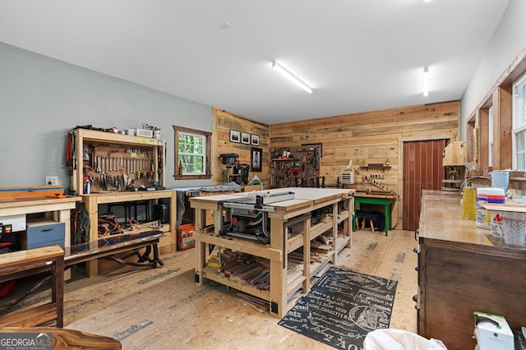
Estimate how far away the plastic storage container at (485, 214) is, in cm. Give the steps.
Edge pixels: (490, 187), (490, 229)
True size ≈ 24.3 cm
Size in the image = 229 - 187 = 42 px
Focal length ≈ 240 px
Distance from the camera = focal length · true size / size in the image = 240 · 24.3 / 42 = 138.9 cm
